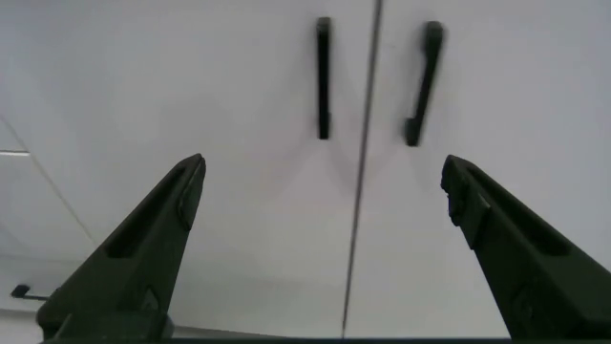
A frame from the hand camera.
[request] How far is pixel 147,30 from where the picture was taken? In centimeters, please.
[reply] 26 centimeters
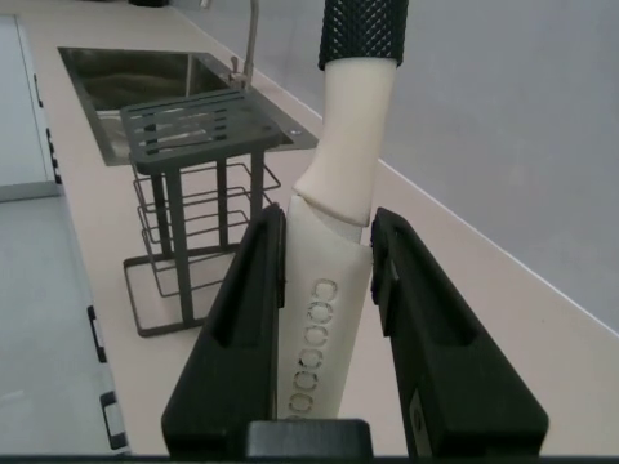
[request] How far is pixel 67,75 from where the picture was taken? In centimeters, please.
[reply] 94 centimeters
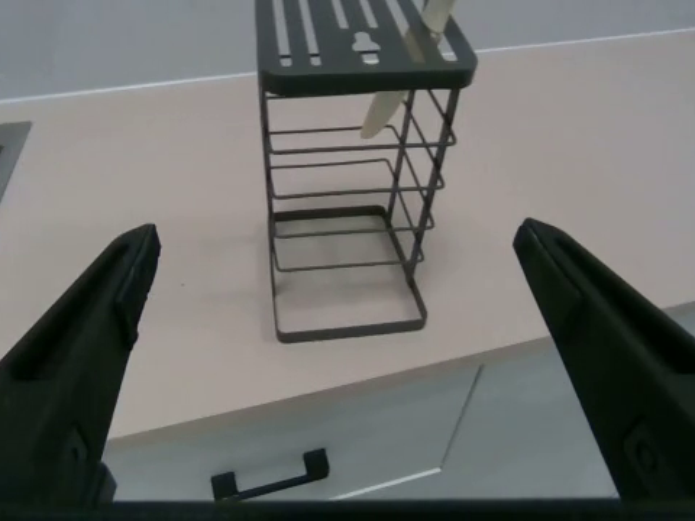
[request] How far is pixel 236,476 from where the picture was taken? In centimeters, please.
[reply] 40 centimeters
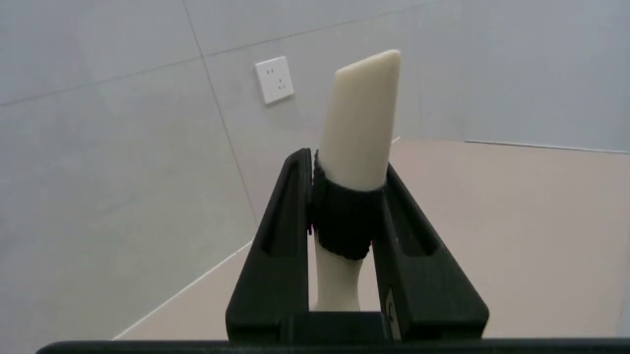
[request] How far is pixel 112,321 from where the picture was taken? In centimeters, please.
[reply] 55 centimeters
